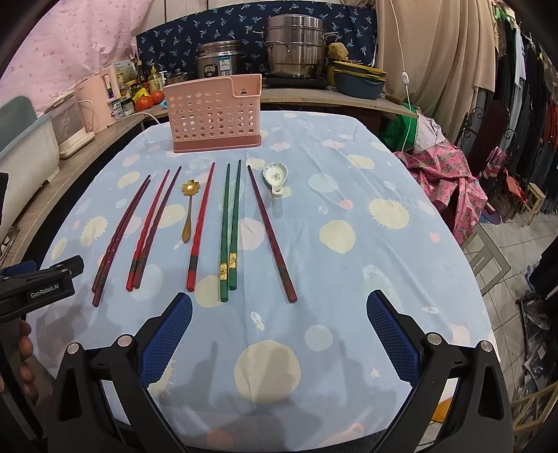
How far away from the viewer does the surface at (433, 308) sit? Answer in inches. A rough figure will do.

7 inches

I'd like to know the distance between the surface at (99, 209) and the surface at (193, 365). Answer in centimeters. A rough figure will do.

32 centimeters

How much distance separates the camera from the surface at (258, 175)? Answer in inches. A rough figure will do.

13 inches

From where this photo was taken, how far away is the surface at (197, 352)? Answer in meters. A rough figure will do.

0.15 meters

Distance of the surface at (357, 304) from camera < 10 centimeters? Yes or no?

No

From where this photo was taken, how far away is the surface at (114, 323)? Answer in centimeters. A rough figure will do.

16 centimeters

